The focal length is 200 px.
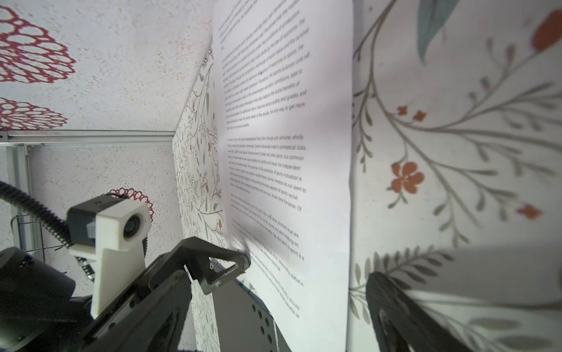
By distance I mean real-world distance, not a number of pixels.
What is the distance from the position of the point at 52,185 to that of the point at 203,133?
0.585 metres

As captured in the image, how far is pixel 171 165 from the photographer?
73.9cm

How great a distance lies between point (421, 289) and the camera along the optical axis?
0.080 meters

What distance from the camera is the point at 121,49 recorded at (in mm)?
317

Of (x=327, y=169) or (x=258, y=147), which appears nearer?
(x=327, y=169)

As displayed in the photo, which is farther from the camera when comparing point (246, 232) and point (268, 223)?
point (246, 232)

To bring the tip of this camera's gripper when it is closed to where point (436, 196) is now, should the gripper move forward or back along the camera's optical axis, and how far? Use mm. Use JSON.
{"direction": "back", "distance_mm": 21}

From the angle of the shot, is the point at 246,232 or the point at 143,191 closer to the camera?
the point at 246,232

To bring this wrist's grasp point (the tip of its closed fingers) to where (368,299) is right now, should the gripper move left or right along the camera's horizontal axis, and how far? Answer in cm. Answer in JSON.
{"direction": "right", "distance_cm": 4.4}

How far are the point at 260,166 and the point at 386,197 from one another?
0.114 meters

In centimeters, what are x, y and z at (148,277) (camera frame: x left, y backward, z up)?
(12.4, -18.6, -9.4)

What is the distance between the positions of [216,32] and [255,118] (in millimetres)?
138

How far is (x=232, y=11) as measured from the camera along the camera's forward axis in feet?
0.639

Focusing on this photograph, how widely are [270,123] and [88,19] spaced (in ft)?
1.005

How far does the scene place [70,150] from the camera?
1.944 feet

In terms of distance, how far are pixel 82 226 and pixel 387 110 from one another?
216 mm

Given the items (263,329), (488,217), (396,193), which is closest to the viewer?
(488,217)

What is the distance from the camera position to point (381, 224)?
9.1cm

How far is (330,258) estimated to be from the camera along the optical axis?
120 mm

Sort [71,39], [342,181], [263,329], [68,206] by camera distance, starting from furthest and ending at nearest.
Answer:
[68,206] → [71,39] → [263,329] → [342,181]

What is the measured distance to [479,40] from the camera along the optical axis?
0.199 feet

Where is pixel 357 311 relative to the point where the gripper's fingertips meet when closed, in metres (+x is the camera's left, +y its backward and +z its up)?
(-0.044, -0.013, -0.021)

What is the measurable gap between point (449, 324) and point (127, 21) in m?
0.421

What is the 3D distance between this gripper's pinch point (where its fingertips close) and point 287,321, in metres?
0.100

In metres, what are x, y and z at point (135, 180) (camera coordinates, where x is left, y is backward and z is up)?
(0.493, -0.672, -0.029)

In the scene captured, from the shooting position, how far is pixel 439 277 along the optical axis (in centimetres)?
7.5

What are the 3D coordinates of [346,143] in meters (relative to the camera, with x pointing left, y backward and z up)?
(-0.035, -0.103, 0.014)
